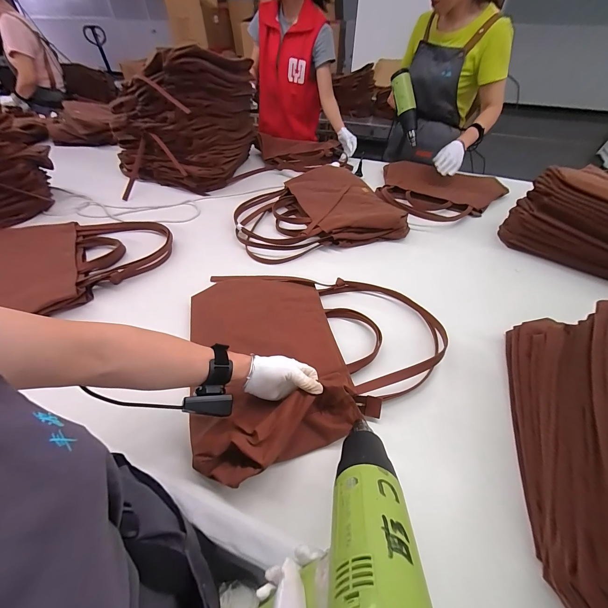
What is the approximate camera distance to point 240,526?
371 mm

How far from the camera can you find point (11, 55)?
1.327 metres

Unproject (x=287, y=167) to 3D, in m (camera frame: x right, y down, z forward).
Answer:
(-0.070, -0.576, 1.140)

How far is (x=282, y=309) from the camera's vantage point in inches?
24.00

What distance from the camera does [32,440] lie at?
0.179 m

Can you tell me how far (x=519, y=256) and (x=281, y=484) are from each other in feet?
2.830

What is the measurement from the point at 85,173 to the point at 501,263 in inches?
61.66

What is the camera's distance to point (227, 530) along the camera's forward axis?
0.370 m

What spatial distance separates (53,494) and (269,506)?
29.6 cm

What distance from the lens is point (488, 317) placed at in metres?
0.638

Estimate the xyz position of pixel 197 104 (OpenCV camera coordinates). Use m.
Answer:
(-0.336, -0.632, 0.856)

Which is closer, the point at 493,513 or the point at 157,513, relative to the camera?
the point at 157,513

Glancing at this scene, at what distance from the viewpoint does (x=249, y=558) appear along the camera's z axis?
352 millimetres

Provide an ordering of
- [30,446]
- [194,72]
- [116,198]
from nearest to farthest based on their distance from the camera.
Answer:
1. [30,446]
2. [194,72]
3. [116,198]

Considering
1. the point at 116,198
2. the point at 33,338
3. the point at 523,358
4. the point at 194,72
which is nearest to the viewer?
the point at 33,338

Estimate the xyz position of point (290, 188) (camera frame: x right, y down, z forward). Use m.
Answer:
(-0.050, -0.415, 0.973)

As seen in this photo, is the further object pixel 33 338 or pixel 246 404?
pixel 246 404

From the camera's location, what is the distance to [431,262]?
0.768 meters

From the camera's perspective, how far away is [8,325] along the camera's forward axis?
0.242 meters

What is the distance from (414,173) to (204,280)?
91.9cm

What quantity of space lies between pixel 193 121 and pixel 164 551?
1.056 m

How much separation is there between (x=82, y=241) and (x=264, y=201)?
551 millimetres

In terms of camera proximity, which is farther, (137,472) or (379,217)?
(379,217)
